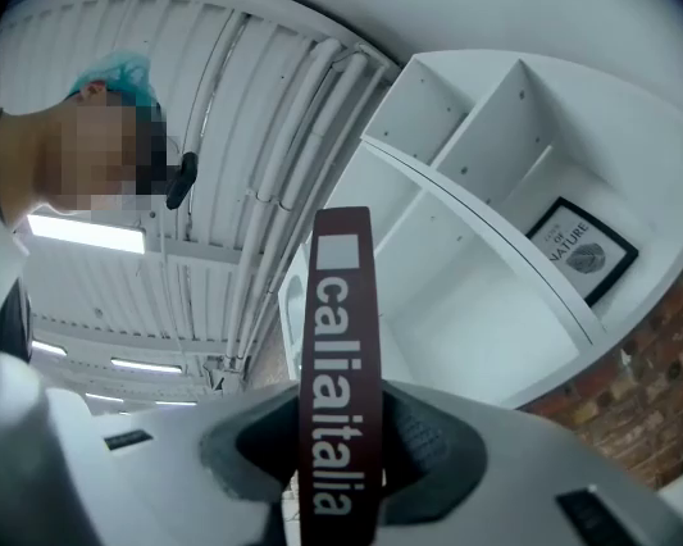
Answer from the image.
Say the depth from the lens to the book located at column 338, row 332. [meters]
Close to 0.089 m.
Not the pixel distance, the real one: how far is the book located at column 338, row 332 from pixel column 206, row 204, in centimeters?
Estimated: 176.5 cm.
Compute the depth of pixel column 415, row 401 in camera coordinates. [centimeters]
It's roughly 7.1 cm from the lens.
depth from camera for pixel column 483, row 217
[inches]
That's 8.2 in.
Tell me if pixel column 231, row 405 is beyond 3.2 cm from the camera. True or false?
True.
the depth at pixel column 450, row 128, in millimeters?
492 mm.
